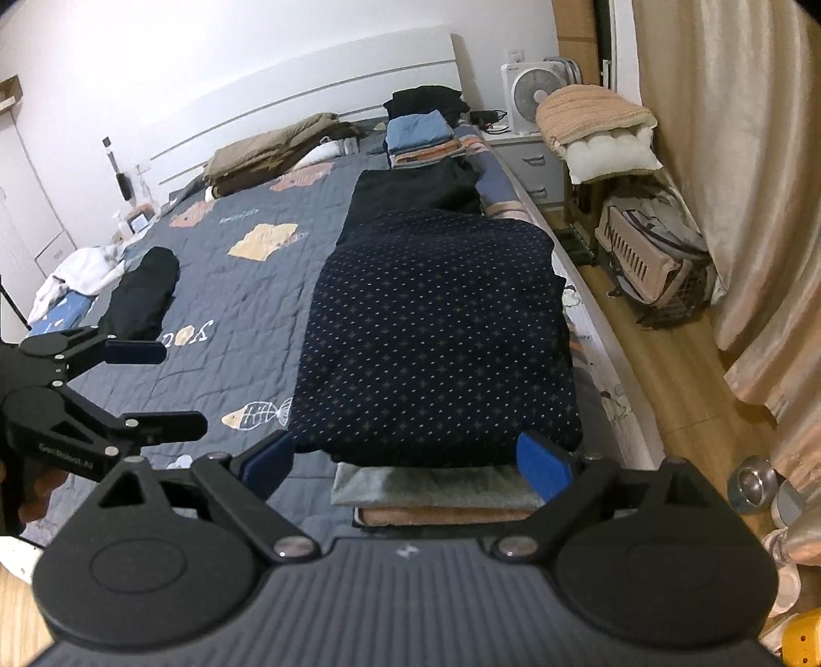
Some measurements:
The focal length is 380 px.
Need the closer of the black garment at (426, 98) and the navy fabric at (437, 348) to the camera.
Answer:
the navy fabric
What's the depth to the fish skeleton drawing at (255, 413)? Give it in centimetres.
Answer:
54.0 cm
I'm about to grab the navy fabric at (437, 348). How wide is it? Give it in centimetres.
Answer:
21.9 cm
